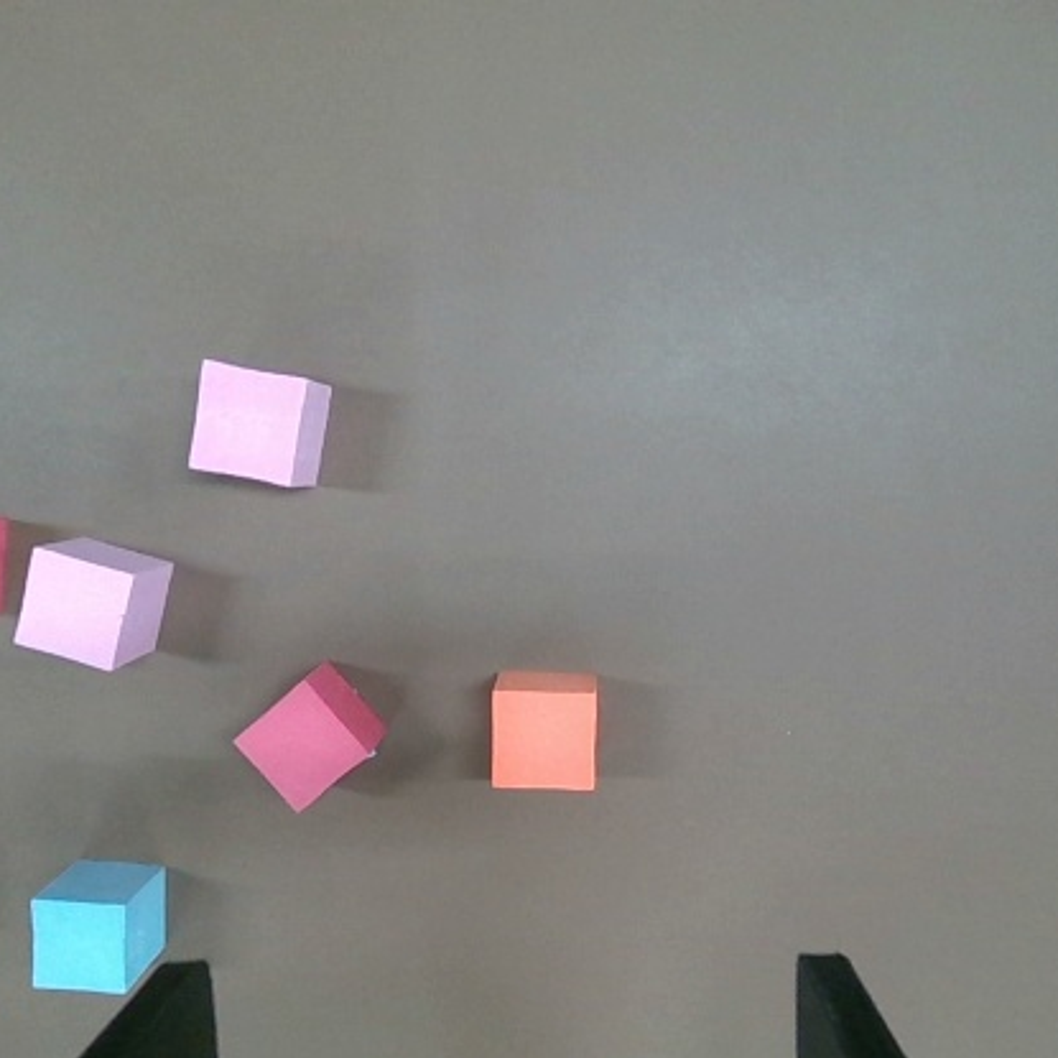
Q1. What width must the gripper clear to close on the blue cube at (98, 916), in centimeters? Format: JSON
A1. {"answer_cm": 7.8}

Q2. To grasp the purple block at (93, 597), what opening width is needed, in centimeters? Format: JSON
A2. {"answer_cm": 8.0}

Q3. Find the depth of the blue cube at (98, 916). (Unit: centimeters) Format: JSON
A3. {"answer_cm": 59.8}

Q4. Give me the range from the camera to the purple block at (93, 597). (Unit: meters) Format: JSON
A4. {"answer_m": 0.569}

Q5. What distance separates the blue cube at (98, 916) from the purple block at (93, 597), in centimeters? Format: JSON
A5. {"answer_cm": 19.7}

